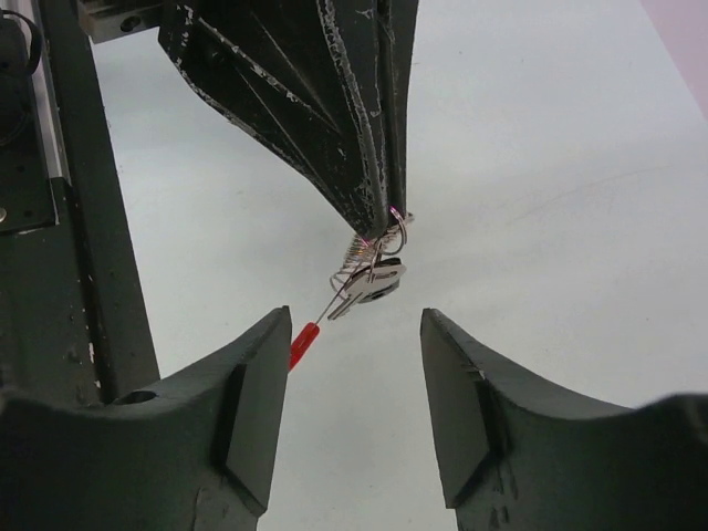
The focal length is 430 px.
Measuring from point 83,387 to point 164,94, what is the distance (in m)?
0.27

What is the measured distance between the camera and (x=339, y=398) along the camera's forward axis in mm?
357

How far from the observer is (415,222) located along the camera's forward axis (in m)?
0.42

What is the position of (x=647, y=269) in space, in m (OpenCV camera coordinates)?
(0.315, 0.001, 0.467)

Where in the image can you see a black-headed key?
(371, 282)

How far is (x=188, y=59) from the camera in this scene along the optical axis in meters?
0.12

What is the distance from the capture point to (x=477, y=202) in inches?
17.44

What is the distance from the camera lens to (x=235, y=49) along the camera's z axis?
0.12 metres

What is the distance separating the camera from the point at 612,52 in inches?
21.75

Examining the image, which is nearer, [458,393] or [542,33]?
[458,393]

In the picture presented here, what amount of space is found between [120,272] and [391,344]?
0.770ft

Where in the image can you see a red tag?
[302, 340]

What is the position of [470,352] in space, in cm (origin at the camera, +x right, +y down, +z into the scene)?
(2.6, 2.0, 10.2)

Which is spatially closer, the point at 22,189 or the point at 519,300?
the point at 22,189

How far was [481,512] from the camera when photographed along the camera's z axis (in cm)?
8.3

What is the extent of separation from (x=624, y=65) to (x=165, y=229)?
58.5 centimetres

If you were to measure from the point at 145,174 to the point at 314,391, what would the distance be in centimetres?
23.8

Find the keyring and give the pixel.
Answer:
[381,246]

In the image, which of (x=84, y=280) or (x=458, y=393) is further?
(x=84, y=280)

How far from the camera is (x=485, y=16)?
0.52 m
